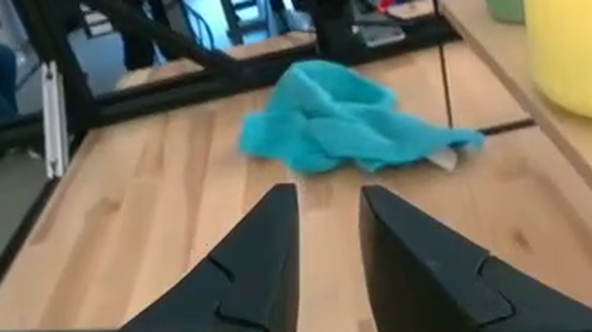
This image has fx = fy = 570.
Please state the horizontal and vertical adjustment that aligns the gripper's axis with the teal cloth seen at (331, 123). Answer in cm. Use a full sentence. The in-plane displacement from the gripper axis to the teal cloth seen at (331, 123) amounts to 3 centimeters to the right and 14 centimeters down.
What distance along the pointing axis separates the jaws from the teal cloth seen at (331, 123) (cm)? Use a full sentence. Depth-wise, along the approach, the teal cloth seen at (331, 123) lies in front of the fingers by 41 centimeters.
